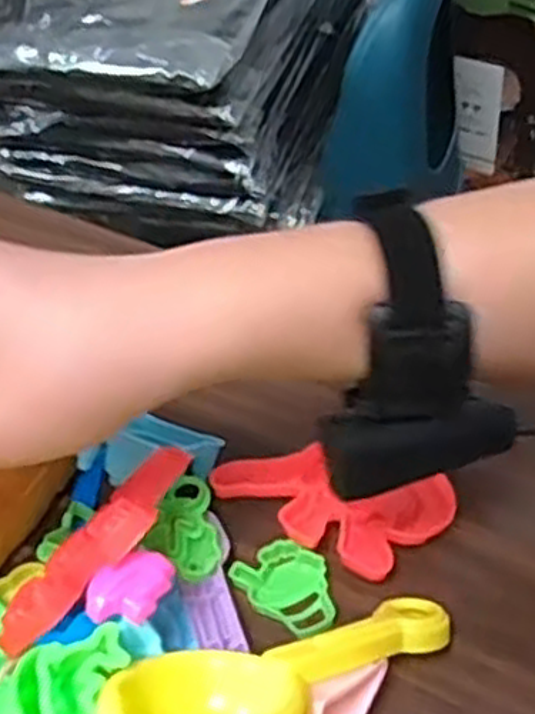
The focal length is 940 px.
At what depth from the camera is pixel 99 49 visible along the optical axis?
867 millimetres

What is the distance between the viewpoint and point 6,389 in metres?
0.295

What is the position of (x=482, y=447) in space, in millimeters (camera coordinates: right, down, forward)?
(80, 34, 343)

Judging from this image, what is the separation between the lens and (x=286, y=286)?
29.5 centimetres

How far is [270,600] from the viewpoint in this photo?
0.412m

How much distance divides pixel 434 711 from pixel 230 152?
2.099ft

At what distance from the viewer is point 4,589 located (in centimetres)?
42.0

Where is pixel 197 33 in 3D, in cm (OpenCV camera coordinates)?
(-6.4, -29.6, 86.2)

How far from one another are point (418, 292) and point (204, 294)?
69mm

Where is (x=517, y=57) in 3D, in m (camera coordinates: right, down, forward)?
(0.358, -0.429, 1.322)

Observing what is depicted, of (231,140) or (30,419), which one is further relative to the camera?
(231,140)

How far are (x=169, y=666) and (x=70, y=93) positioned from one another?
0.691 metres

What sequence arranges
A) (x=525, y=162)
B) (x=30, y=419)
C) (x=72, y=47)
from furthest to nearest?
(x=525, y=162)
(x=72, y=47)
(x=30, y=419)

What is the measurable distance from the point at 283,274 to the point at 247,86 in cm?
63.3

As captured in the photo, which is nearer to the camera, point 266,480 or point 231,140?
point 266,480

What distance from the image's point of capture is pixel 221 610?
0.399 metres

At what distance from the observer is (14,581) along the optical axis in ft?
1.387

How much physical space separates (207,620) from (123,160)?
0.670m

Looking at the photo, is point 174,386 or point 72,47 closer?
point 174,386

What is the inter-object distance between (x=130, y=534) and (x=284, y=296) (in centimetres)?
12.3

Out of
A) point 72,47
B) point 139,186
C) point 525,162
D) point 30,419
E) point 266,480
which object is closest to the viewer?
point 30,419

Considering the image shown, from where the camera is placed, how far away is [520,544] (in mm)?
420

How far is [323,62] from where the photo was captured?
1.048 meters
